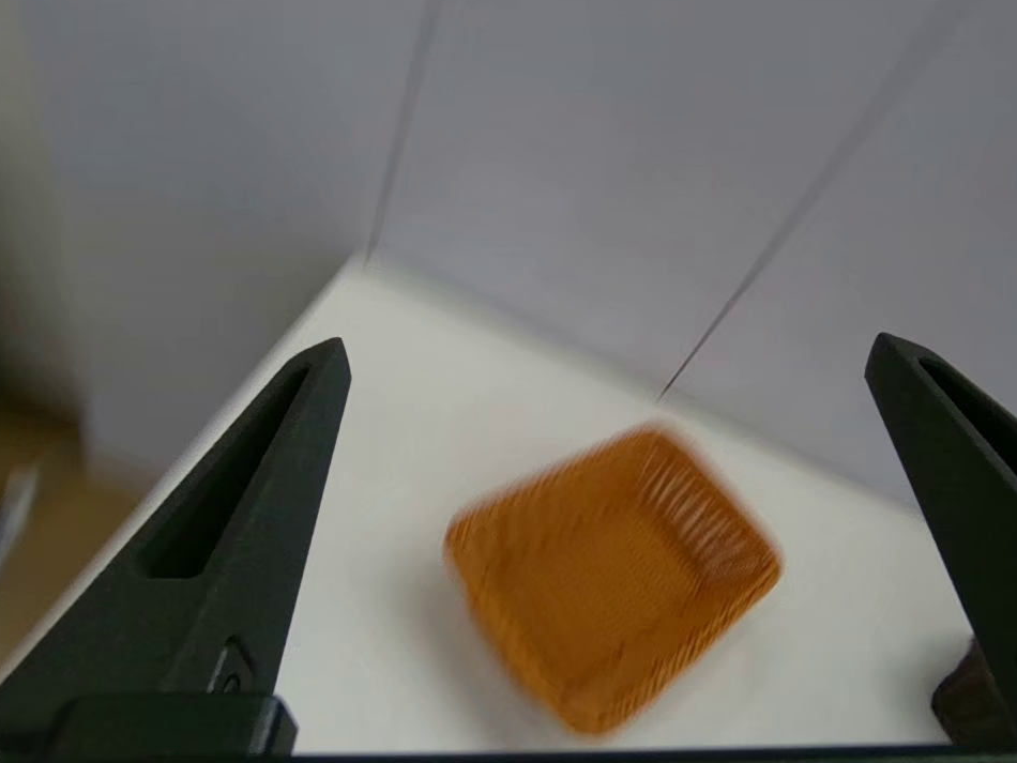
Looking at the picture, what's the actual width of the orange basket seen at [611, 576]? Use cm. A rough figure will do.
Roughly 20 centimeters.

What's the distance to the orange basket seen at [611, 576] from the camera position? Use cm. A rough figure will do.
Roughly 68 centimeters.

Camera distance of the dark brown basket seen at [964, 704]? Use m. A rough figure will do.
Roughly 0.70 meters.

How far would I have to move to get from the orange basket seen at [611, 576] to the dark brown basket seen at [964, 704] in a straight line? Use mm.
Roughly 385 millimeters.

